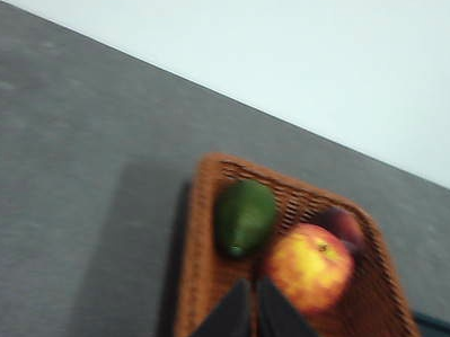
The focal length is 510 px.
**Question:** Along the approach axis only, how far from the fingertips to the green fruit? Measure in inches.
**Answer:** 11.3 inches

**Question:** Of the red-and-yellow apple @ (309, 265) and the brown basket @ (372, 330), which do my fingertips lie closer to?
**Answer:** The red-and-yellow apple

**Question:** What's the lateral misalignment of the green fruit relative to the jaws? Measure in inches.
**Answer:** Left 0.4 inches

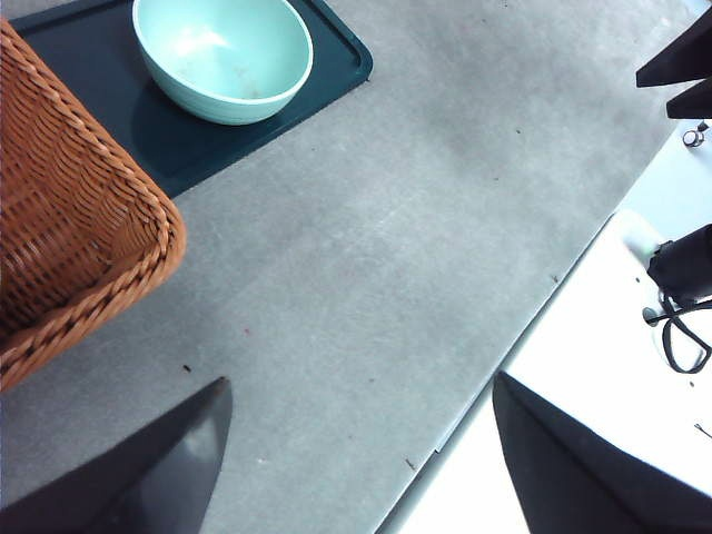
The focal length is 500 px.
**Question:** Along the approach axis only, how far from the fingertips to the dark tray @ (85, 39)? Measure in inches.
**Answer:** 11.7 inches

**Question:** Of the bowl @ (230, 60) and the brown wicker basket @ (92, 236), which do my fingertips lie closer to?
**Answer:** The brown wicker basket

**Question:** What's the lateral misalignment of the dark tray relative to the jaws? Measure in inches.
**Answer:** Left 8.0 inches

